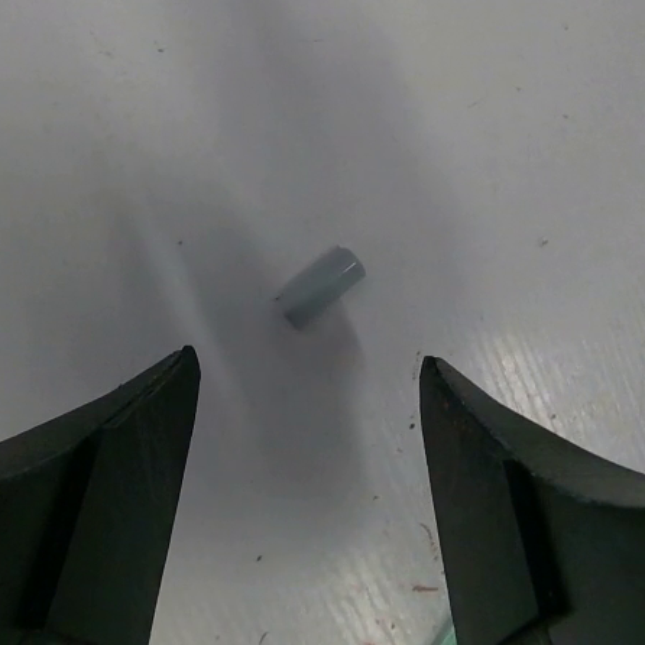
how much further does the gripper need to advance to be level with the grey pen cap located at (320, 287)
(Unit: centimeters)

5

